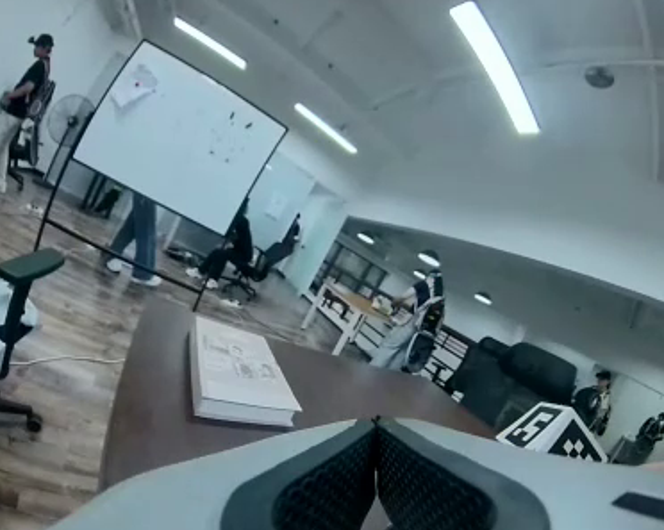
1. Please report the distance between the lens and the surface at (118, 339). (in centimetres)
Maybe 148.4 centimetres.
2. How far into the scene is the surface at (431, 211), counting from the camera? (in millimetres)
3912 millimetres, roughly.
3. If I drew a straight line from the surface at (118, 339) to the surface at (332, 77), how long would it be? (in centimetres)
approx 458.7 centimetres
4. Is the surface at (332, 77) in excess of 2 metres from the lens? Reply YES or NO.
YES
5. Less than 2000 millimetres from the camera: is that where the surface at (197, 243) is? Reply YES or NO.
NO
